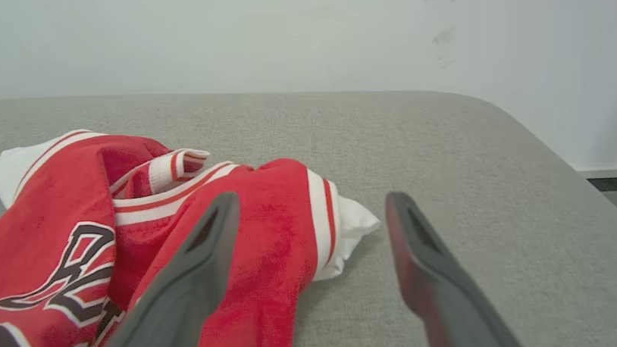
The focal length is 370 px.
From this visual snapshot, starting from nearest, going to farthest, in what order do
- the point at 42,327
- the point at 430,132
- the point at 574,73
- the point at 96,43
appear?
the point at 42,327
the point at 430,132
the point at 96,43
the point at 574,73

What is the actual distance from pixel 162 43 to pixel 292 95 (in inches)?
11.34

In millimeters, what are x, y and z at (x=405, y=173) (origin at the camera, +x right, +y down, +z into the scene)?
(81, 0, 312)

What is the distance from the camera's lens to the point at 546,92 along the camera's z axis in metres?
0.712

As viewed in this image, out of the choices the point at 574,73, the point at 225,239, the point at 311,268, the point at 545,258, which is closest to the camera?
the point at 225,239

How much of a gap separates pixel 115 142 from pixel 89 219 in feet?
0.222

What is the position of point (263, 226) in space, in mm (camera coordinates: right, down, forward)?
(-24, 28, 196)

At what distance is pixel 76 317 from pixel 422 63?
25.50 inches

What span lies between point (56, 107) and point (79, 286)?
355 millimetres

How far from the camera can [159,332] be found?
0.067 meters

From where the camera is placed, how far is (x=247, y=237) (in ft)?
0.628

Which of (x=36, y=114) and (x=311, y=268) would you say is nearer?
(x=311, y=268)

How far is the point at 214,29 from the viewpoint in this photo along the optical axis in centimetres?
61.0

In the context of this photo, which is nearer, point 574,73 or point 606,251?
point 606,251

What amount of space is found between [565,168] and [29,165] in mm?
434

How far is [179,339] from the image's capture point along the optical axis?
6.8cm

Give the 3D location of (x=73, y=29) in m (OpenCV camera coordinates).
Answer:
(-0.378, -0.233, 0.593)

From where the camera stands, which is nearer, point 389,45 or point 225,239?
point 225,239

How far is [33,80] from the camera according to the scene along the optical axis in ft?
2.067

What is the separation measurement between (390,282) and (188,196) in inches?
5.22

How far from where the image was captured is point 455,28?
2.076 ft

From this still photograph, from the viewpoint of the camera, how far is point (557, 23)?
642 millimetres

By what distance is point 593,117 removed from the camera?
75.2cm
